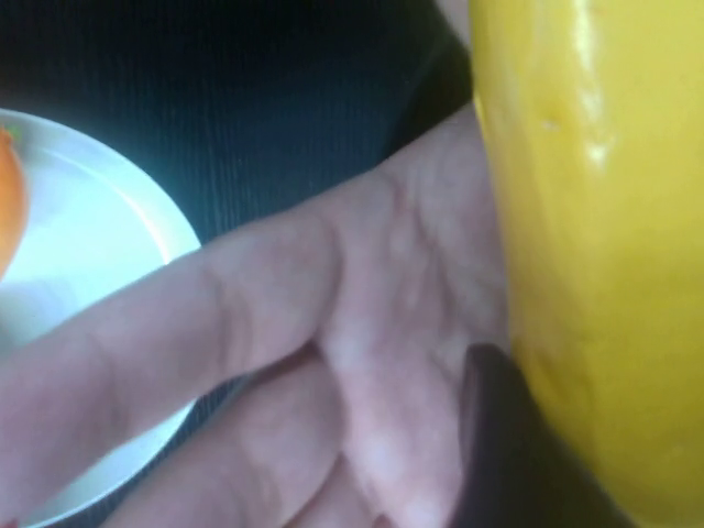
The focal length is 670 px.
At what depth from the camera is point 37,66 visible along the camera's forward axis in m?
0.270

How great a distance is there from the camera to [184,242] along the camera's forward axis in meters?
0.316

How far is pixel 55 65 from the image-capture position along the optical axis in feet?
0.895

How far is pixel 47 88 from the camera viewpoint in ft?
0.896

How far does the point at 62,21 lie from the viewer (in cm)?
27.0

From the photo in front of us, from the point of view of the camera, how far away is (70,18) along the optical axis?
0.889 feet

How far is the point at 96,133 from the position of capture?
11.29 inches

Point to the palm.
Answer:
(363, 331)

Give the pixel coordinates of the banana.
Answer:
[594,220]
